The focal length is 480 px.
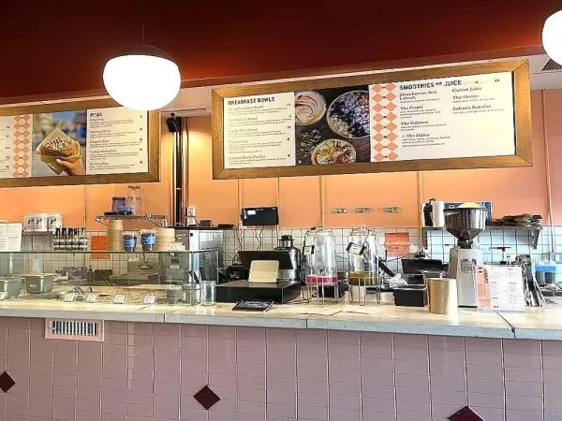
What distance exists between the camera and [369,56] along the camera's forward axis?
113 inches

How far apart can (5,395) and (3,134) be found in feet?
6.04

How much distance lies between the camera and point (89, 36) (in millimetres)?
3195

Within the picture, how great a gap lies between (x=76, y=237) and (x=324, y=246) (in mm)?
4252

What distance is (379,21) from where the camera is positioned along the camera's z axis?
2862mm

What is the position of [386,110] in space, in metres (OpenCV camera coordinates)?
(0.63, -0.60, 2.94)

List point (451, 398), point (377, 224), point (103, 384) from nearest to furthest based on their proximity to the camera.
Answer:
point (451, 398)
point (103, 384)
point (377, 224)

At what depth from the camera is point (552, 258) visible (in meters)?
5.41

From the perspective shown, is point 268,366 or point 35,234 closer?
point 268,366

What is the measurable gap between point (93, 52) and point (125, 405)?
2261mm

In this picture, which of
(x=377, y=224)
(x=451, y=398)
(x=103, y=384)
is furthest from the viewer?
(x=377, y=224)

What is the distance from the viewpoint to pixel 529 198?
18.1 ft

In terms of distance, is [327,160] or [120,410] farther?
[327,160]

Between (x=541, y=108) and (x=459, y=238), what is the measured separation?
12.4 feet

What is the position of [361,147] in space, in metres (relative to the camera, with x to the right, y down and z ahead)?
(0.48, -0.38, 2.94)

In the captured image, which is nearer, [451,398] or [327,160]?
[451,398]

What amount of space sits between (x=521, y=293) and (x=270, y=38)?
78.5 inches

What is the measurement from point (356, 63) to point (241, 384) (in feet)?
6.32

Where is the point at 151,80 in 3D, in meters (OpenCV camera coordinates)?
(-0.71, -0.71, 2.60)

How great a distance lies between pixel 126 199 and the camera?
6314 mm

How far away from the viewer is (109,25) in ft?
10.4

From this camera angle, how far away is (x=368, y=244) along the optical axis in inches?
112

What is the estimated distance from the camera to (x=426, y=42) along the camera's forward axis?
9.21 ft
